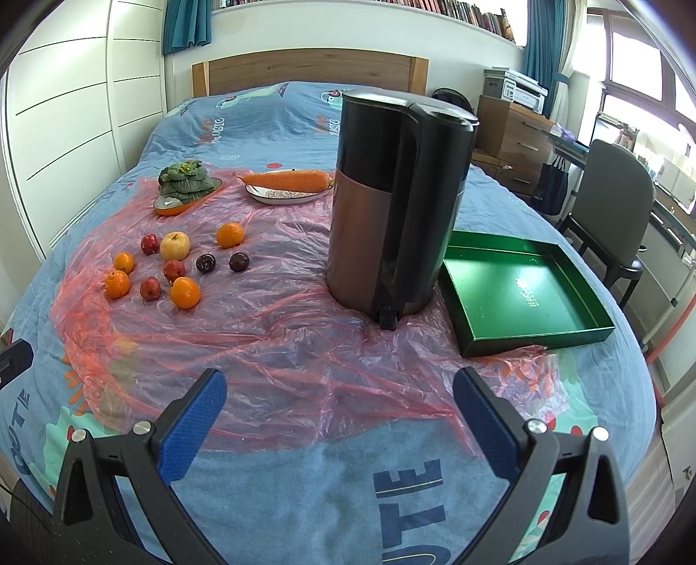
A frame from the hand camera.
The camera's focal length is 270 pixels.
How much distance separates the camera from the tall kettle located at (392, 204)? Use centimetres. Somewhere near 21.4 centimetres.
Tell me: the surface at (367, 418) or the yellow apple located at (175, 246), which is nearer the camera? I'd say the surface at (367, 418).
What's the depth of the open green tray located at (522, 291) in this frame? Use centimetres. 34.8 centimetres, roughly.
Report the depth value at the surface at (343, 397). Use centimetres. The camera is 22.7 centimetres from the surface at (343, 397).
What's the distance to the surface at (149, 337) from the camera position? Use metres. That's 0.262 metres.
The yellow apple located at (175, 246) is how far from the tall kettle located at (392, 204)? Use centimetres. It comes to 33.4 centimetres.
